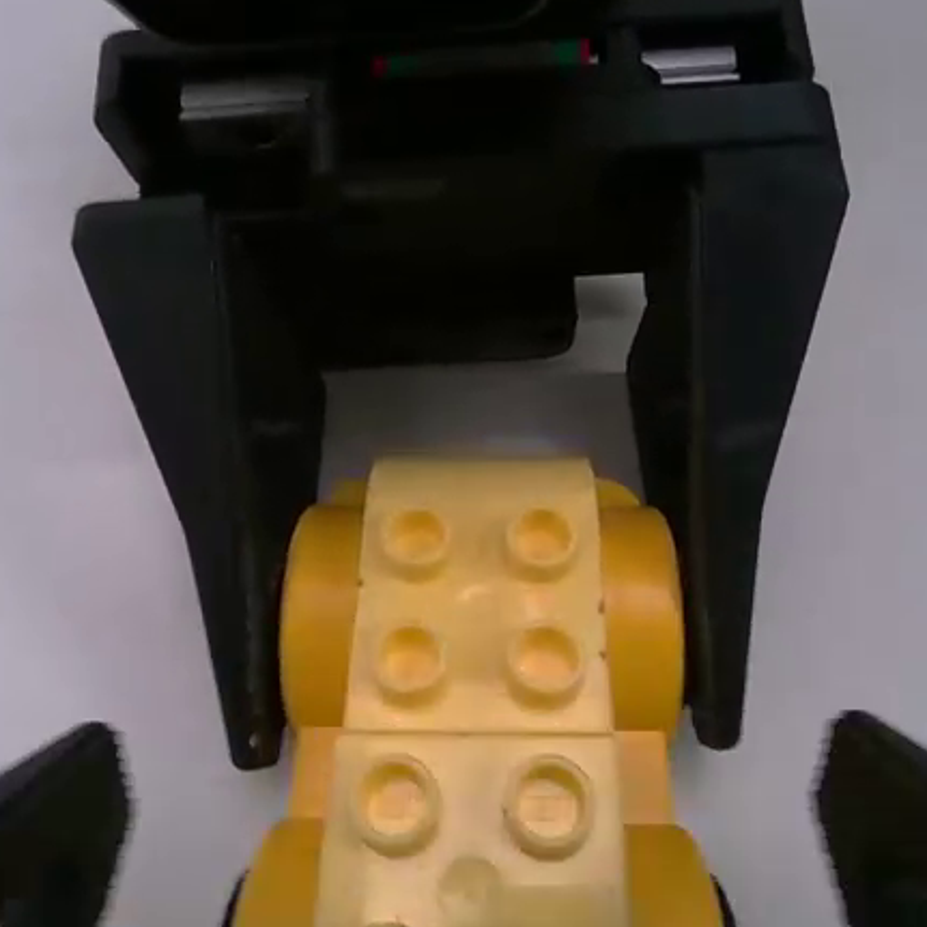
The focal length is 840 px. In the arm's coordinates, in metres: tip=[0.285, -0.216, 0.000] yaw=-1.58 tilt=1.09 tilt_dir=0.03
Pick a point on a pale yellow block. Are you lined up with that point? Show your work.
Pale yellow block: at (478, 635)
Going straight down, the gripper lands at: (474, 764)
Error right in the image ≈ 0.001 m
Error up in the image ≈ 0.015 m
Image right, in the arm's axes = (cos(yaw), sin(yaw)) = (cos(-1.58), sin(-1.58)) = (-0.009, -1.000)
Image up, in the arm's axes = (-sin(yaw), cos(yaw)) = (1.000, -0.009)
Move = error right * image right + error up * image up = 0.001 * (-0.009, -1.000) + 0.015 * (1.000, -0.009) = (0.015, -0.001) m
Goal = tip + move = (0.285, -0.216) + (0.015, -0.001) = (0.300, -0.217) m
Distance to move = sqrt(0.015^2 + (-0.001)^2) = 0.015 m
Lined up (within 0.02 m)? 0.015 < 0.02, so yes
